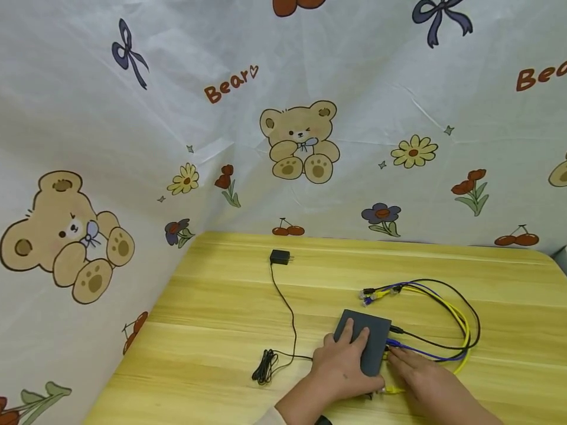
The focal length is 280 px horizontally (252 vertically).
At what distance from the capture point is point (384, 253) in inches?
29.14

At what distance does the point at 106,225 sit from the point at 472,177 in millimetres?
747

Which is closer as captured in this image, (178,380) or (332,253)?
(178,380)

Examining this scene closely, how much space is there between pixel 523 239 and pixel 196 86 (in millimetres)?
899

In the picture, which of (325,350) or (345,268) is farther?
(345,268)

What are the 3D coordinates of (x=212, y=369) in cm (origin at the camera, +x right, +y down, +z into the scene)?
(-14.1, 34.6, 55.9)

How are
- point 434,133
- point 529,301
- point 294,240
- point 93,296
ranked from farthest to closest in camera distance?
point 294,240 > point 529,301 > point 434,133 > point 93,296

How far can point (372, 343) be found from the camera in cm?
52.1

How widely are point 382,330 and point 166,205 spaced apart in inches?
21.55

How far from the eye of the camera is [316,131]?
0.60m

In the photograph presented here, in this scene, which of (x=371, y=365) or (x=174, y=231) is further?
(x=174, y=231)

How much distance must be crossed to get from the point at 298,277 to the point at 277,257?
8.4 cm

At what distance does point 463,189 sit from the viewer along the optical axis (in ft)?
2.08

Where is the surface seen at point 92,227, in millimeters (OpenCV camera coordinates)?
(-302, 26, 454)

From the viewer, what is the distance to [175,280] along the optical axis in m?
0.74

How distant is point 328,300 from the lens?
2.151 feet

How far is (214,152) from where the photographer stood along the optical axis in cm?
66.1

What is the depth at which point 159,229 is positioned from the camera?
0.68 metres

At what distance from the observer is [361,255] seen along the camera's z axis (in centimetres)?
74.1

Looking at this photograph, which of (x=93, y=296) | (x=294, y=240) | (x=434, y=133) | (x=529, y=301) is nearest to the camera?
(x=93, y=296)

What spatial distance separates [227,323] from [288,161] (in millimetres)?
438

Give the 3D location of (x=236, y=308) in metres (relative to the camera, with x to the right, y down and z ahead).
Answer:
(-0.109, 0.250, 0.654)

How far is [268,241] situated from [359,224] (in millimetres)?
277
